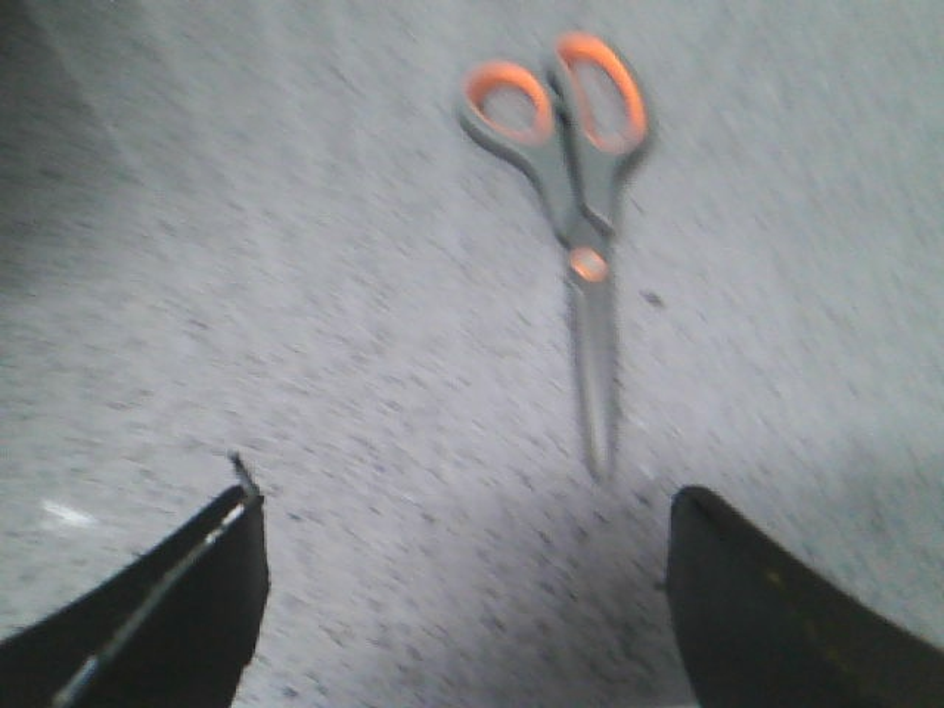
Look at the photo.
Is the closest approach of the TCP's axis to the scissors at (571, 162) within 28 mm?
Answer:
Nope.
